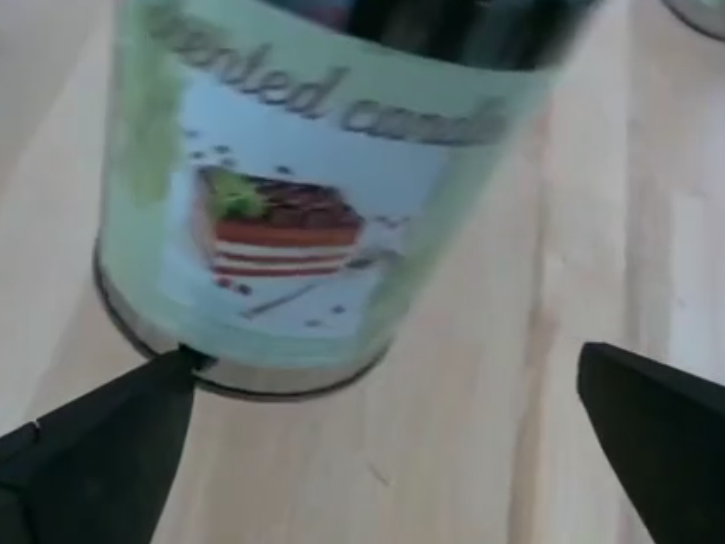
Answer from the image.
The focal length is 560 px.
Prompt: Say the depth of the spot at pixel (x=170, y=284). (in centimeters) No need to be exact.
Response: Approximately 10 centimeters

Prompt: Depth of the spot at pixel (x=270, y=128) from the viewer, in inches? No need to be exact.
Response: Approximately 3 inches

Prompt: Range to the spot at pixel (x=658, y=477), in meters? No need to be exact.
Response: Approximately 0.09 meters

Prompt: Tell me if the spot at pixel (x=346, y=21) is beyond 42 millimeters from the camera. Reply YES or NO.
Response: YES

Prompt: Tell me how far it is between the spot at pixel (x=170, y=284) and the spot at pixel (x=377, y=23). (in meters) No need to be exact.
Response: Approximately 0.06 meters

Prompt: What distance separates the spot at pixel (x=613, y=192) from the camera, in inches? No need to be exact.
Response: Approximately 12 inches

